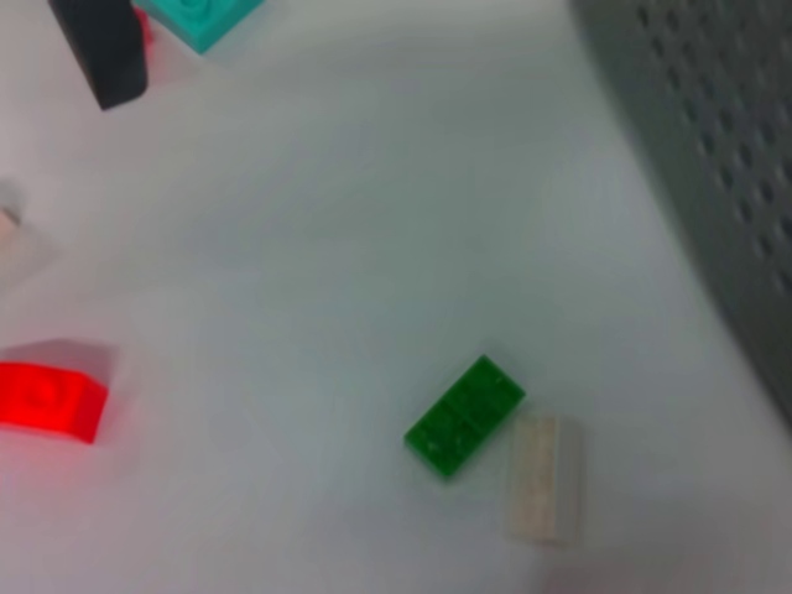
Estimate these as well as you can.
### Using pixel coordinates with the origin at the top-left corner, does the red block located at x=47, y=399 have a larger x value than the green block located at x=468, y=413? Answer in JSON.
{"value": "no"}

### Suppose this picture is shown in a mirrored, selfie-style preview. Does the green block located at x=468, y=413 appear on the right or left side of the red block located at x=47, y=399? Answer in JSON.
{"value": "left"}

